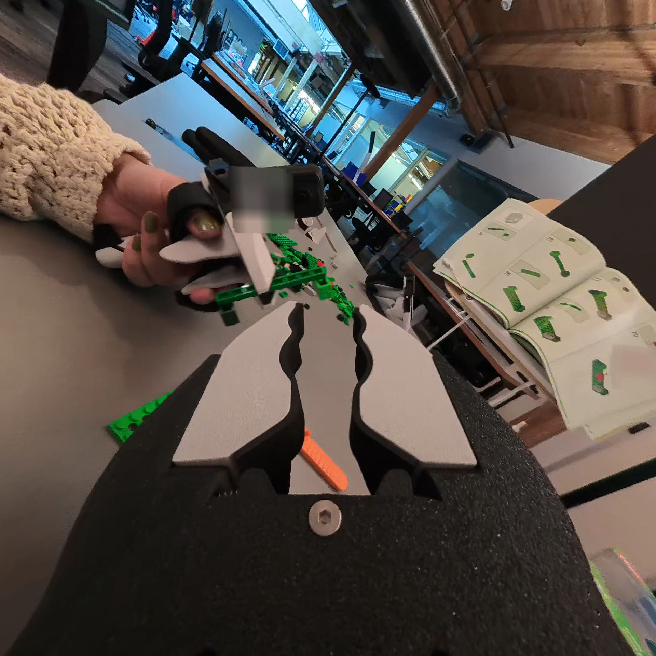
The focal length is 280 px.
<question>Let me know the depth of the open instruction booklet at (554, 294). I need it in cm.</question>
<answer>about 42.2 cm</answer>
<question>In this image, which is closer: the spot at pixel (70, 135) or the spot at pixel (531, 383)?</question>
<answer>the spot at pixel (70, 135)</answer>
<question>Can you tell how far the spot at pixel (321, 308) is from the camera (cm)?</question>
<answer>about 44.4 cm</answer>
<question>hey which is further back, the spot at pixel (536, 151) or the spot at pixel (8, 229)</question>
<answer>the spot at pixel (536, 151)</answer>
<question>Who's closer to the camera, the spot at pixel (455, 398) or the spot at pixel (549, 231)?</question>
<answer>the spot at pixel (455, 398)</answer>
